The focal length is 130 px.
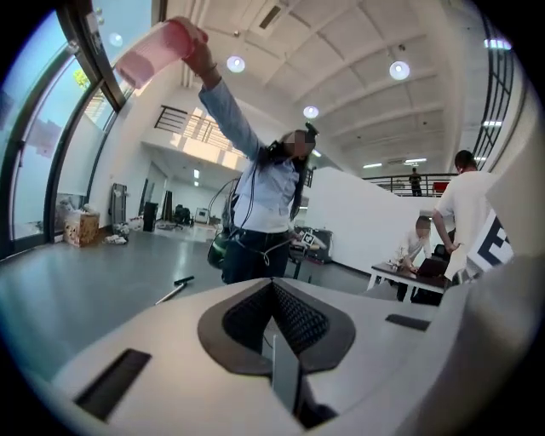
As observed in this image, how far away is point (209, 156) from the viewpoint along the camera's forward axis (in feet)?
9.647

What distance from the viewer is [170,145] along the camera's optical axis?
2392 mm

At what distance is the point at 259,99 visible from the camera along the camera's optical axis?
3.433 metres

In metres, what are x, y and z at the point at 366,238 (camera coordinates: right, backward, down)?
(2.681, -3.164, 0.639)

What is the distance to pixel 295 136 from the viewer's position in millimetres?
631

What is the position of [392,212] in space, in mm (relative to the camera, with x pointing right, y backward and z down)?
(3314, -2808, -110)

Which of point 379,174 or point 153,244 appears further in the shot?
point 379,174

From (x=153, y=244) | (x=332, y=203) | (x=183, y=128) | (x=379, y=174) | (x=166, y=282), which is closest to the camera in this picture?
(x=166, y=282)

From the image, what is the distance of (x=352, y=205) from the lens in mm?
3603

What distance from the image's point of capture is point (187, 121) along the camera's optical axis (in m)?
2.584

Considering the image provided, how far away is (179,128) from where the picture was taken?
98.27 inches

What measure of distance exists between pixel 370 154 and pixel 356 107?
257.3 centimetres

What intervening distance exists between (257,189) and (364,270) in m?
3.958

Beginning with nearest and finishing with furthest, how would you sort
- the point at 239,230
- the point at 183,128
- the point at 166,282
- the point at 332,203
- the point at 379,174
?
the point at 239,230 → the point at 166,282 → the point at 183,128 → the point at 332,203 → the point at 379,174

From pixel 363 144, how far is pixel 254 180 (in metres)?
7.254

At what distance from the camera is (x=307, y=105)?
4060mm

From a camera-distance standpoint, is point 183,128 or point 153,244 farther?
point 183,128

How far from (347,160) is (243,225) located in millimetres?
7440

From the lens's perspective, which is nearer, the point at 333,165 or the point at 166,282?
the point at 166,282

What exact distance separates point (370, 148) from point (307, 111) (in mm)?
3993

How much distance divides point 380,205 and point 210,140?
507.8cm

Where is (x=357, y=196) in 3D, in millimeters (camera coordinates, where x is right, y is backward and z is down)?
(2622, -3539, -623)

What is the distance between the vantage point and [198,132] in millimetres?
2816
